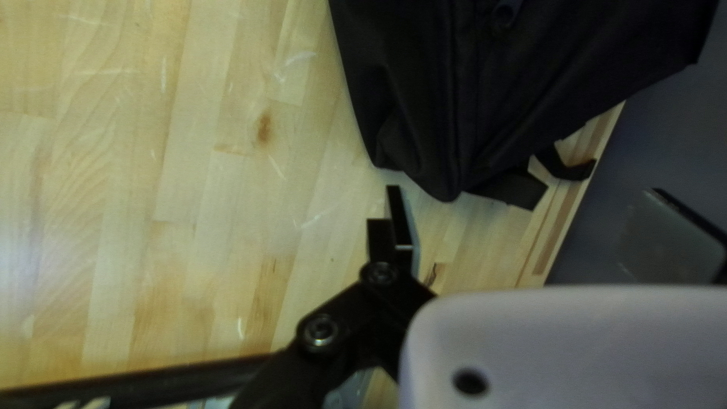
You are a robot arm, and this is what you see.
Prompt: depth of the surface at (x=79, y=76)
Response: Depth: 22.0 centimetres.

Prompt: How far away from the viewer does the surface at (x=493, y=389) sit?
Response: Close to 6.8 centimetres.

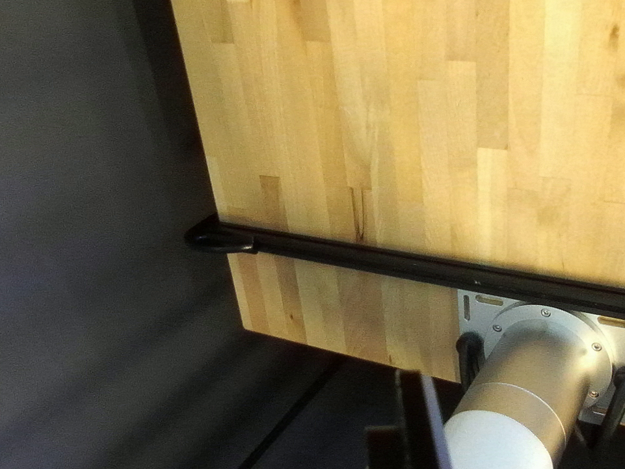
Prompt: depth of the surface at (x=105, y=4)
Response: Depth: 96.6 centimetres.

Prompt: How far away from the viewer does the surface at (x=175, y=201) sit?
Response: Close to 109.1 centimetres.

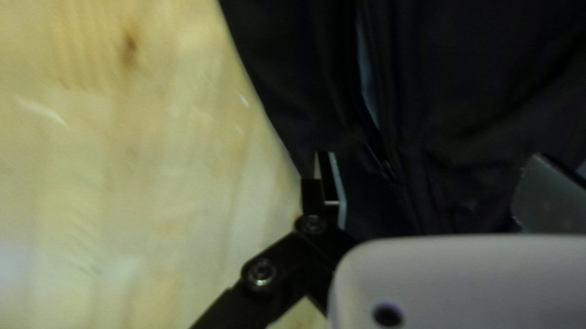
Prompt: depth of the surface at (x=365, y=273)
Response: Depth: 8.2 centimetres.

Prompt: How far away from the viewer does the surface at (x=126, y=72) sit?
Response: Close to 18.0 centimetres.

